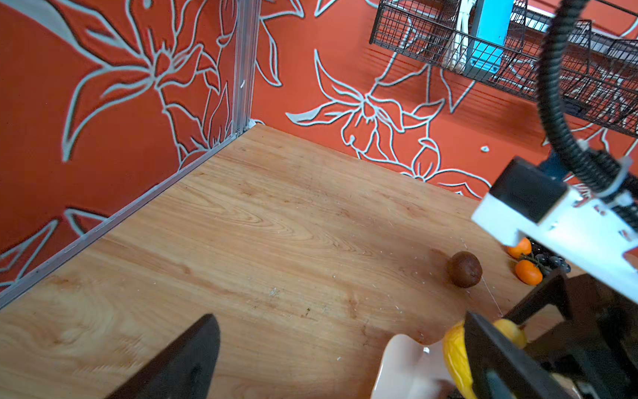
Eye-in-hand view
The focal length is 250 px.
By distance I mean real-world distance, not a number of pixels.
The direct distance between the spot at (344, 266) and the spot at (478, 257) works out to 290 mm.
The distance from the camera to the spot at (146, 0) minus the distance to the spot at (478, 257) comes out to -131 mm.
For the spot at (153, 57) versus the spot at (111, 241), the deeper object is the spot at (153, 57).
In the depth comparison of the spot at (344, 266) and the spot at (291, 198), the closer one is the spot at (344, 266).
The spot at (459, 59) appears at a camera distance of 386 mm.
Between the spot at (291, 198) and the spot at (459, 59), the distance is 370 mm.
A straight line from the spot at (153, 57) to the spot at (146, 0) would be 69 mm long.
